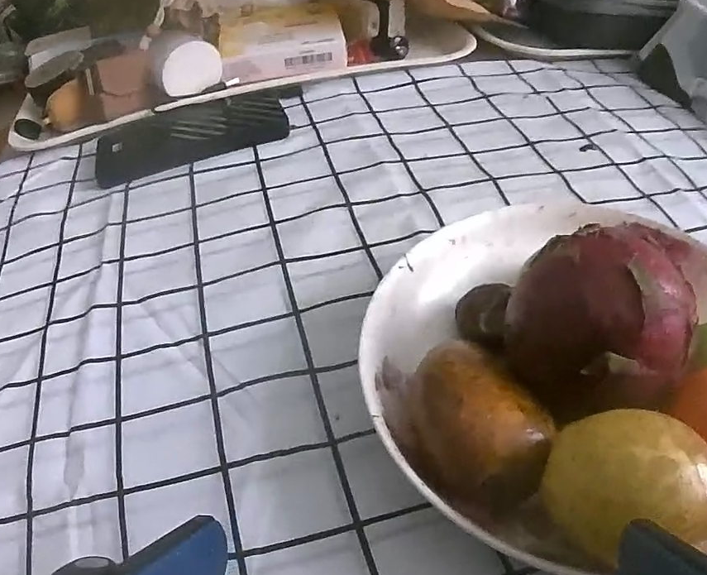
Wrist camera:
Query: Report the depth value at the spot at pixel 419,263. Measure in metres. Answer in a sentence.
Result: The camera's distance to the spot at pixel 419,263 comes out to 0.283 m.
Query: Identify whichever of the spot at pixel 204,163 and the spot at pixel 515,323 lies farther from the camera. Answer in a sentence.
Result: Of the spot at pixel 204,163 and the spot at pixel 515,323, the one with the larger depth is the spot at pixel 204,163.
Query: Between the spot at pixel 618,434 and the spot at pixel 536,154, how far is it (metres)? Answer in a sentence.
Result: distance from the spot at pixel 536,154 to the spot at pixel 618,434 is roughly 0.286 m
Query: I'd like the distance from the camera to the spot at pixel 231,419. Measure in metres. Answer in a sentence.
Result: The z-distance from the camera to the spot at pixel 231,419 is 0.259 m.
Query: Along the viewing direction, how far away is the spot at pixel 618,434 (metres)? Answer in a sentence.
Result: Looking through the camera, the spot at pixel 618,434 is about 0.164 m away.
